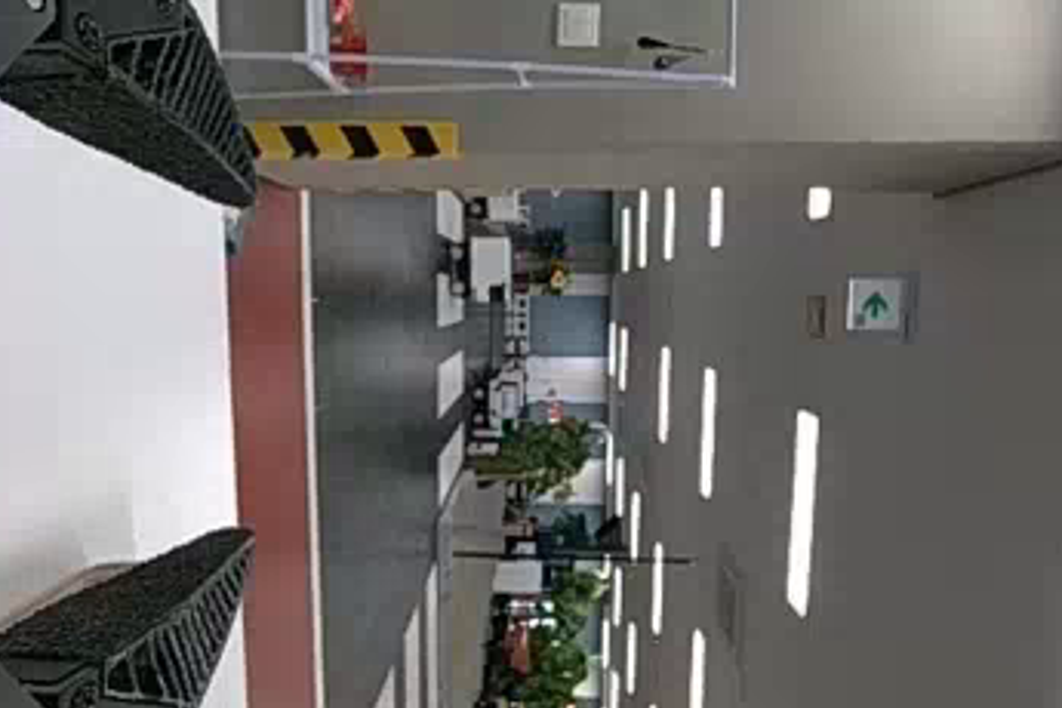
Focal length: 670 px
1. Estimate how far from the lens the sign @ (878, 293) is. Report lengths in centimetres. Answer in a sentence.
The depth of the sign @ (878, 293) is 290.5 cm.
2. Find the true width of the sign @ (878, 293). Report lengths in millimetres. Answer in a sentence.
The sign @ (878, 293) has a width of 256 mm.
